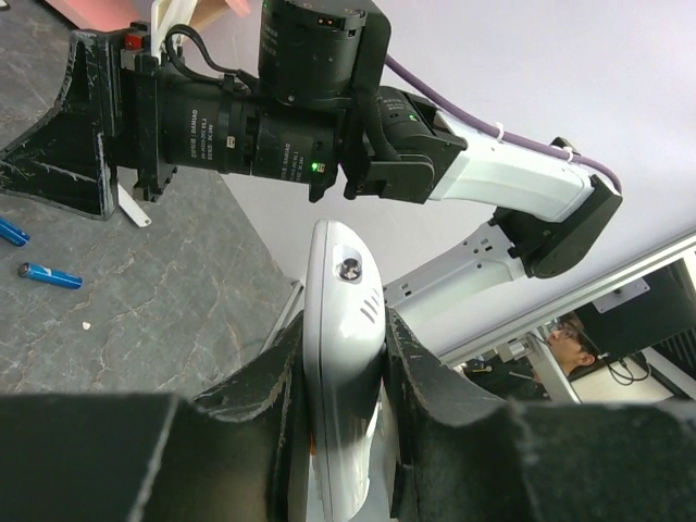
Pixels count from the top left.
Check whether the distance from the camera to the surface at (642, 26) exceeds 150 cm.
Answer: no
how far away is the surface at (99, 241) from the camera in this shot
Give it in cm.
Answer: Looks like 39.0 cm.
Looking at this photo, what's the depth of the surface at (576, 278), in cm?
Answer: I'd estimate 83.7 cm.
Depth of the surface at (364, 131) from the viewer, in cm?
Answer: 27.3 cm from the camera.
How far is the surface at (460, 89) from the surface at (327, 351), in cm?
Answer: Approximately 74.6 cm.
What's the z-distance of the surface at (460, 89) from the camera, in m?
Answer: Its depth is about 0.739 m.
